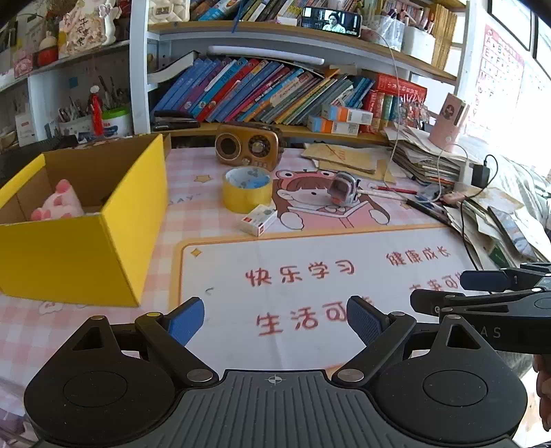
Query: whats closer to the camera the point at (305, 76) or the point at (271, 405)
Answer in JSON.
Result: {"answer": "point at (271, 405)"}
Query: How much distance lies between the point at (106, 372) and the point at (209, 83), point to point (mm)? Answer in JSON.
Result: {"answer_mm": 705}
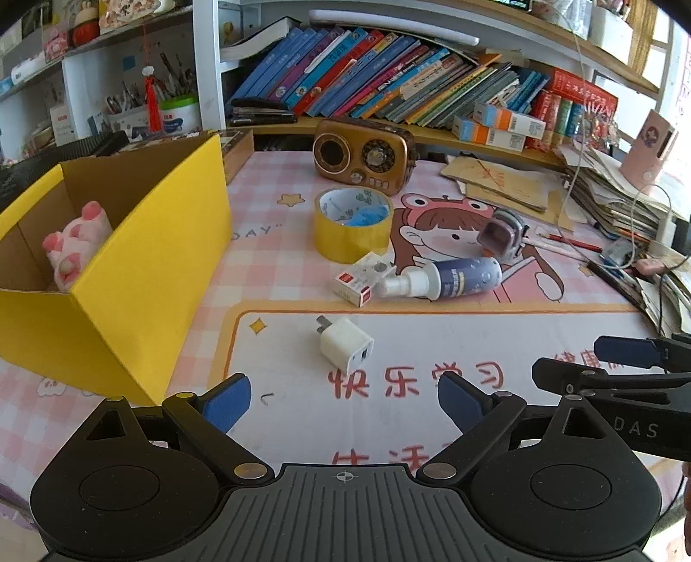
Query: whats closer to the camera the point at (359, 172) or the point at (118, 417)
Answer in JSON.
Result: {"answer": "point at (118, 417)"}
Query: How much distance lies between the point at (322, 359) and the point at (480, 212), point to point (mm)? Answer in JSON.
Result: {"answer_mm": 318}
